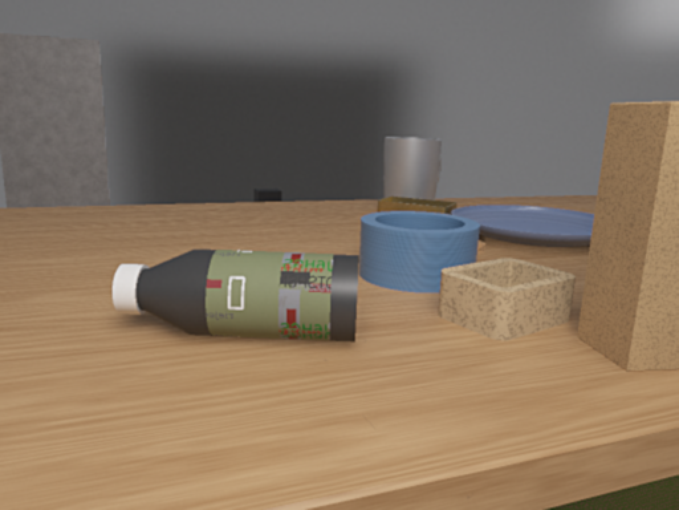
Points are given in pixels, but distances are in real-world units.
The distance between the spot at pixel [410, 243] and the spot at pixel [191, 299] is 0.18 m.
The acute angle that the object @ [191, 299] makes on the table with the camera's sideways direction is 2°.
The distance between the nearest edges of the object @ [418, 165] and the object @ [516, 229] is 0.08 m.
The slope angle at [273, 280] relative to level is 54°.
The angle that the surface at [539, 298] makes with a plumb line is 0°.
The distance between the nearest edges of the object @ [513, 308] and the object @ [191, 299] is 0.06 m.
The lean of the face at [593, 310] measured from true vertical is 0°.
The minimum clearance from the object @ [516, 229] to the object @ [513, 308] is 0.17 m.
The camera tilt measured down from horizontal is 14°.
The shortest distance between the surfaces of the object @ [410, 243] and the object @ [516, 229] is 0.11 m.
